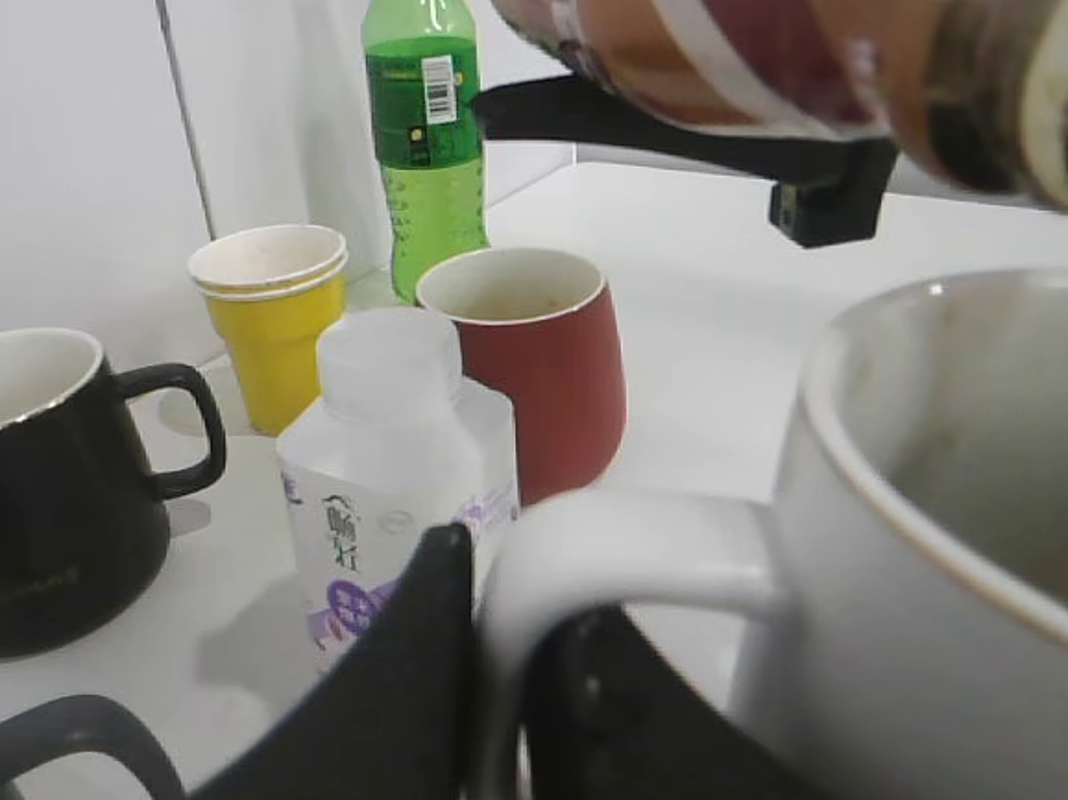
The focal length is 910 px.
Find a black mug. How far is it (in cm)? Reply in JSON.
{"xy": [26, 518], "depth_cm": 30.1}
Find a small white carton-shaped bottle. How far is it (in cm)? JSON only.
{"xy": [400, 451], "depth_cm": 23.9}
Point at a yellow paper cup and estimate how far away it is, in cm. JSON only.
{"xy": [274, 281], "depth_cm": 39.3}
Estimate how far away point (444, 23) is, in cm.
46.6
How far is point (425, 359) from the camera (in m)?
0.239
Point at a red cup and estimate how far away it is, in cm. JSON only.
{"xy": [533, 327], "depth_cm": 33.2}
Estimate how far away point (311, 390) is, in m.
0.424
